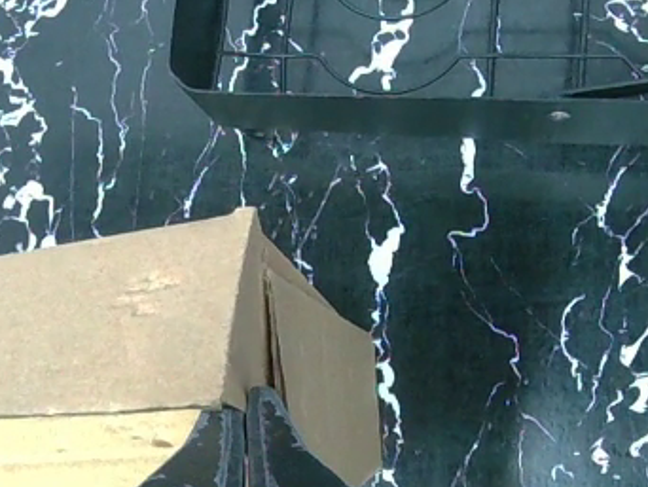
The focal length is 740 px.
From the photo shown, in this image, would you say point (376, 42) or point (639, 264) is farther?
point (376, 42)

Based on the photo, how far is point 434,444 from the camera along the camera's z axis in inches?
12.81

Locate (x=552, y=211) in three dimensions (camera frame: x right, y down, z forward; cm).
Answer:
(9.8, -1.3, 33.5)

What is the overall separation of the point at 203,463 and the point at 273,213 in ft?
0.869

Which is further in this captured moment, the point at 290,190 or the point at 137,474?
the point at 290,190

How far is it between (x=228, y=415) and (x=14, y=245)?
0.984 ft

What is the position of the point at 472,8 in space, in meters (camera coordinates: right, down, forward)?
(0.068, -0.108, 0.359)

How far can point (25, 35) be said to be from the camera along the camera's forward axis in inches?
15.93

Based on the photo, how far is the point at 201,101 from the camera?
0.313 metres

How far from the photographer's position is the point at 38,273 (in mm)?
187

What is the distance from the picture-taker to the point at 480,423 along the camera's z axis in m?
0.323

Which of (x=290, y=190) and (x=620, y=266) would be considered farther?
(x=290, y=190)

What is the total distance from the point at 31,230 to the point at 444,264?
21.3 centimetres

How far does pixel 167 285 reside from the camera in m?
0.169

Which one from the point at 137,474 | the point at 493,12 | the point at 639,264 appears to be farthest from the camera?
the point at 493,12

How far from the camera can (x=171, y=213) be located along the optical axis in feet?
1.211

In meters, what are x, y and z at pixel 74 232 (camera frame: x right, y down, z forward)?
(-0.129, -0.006, 0.377)

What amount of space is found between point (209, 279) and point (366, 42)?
230 millimetres

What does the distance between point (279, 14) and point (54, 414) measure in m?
0.277

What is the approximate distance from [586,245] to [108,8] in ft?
0.880

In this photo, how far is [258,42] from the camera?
1.236ft

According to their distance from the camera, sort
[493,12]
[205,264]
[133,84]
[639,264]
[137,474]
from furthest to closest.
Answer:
[133,84], [493,12], [639,264], [205,264], [137,474]

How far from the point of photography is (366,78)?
14.29 inches
